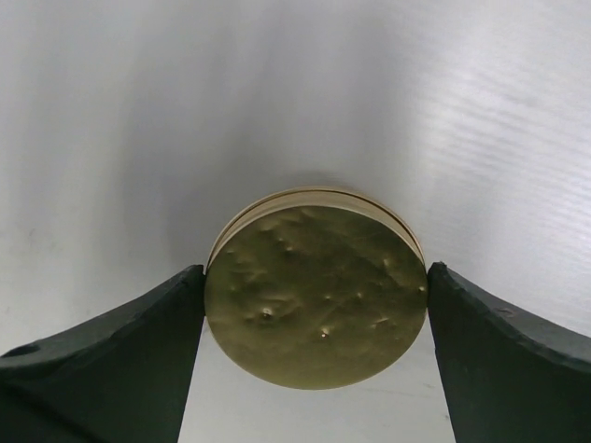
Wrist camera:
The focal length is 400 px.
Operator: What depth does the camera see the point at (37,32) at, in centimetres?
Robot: 13.6 cm
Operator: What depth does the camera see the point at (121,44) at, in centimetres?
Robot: 13.4 cm
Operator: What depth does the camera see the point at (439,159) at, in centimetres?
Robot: 13.9 cm
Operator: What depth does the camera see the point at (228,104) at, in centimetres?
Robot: 13.9 cm
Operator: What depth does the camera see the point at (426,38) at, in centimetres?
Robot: 12.4 cm
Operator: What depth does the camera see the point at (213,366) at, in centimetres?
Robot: 18.8 cm
